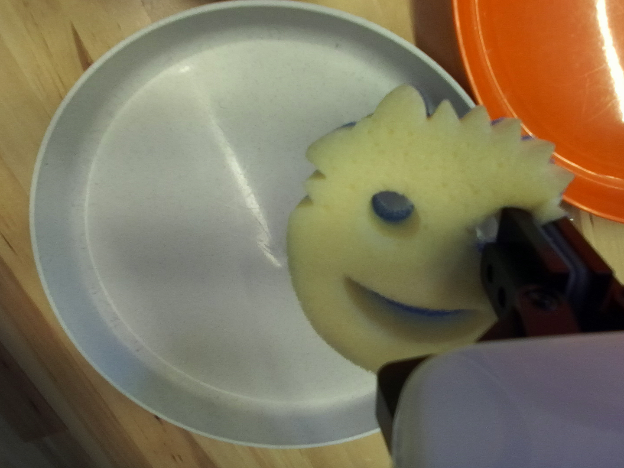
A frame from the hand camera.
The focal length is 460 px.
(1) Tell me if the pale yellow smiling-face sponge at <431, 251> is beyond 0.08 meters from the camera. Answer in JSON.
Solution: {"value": true}
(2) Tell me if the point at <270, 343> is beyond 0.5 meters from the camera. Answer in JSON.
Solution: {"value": false}
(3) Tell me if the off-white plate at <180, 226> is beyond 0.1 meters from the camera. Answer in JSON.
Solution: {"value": true}
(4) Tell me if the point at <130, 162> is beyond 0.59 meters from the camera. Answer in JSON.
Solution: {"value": false}
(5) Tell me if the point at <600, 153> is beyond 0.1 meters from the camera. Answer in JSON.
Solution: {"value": true}
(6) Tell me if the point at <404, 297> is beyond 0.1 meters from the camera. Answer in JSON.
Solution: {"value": true}
